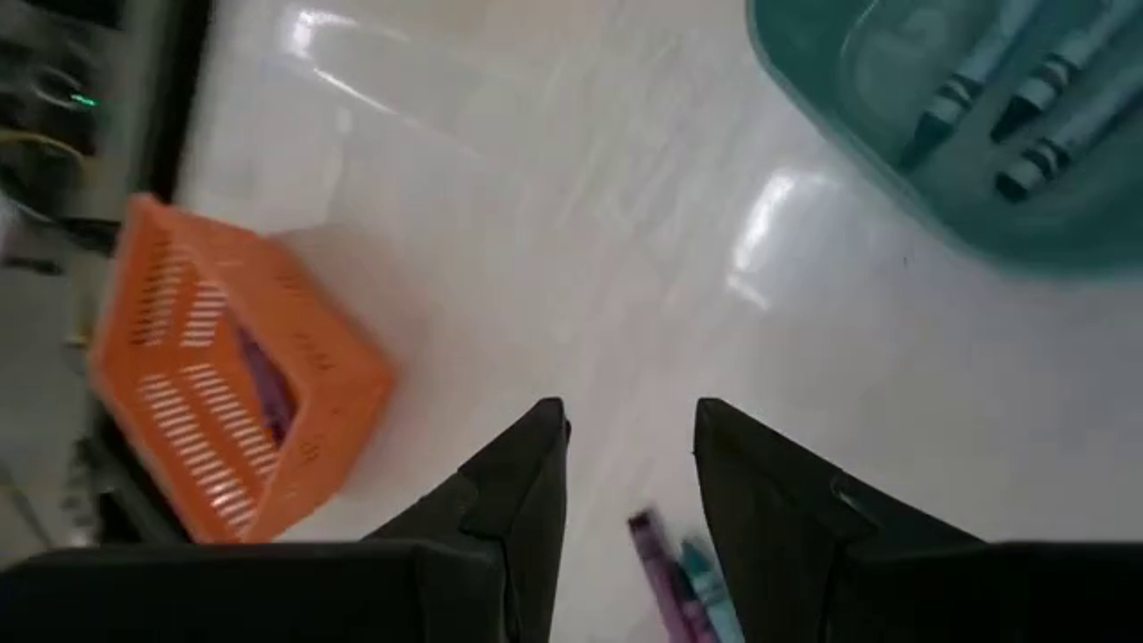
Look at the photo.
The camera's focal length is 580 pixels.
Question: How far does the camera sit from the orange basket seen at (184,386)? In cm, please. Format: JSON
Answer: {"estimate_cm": 31.5}

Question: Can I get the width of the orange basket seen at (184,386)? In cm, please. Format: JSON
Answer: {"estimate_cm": 15.7}

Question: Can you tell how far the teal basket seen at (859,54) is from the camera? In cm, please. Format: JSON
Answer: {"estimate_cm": 16.7}

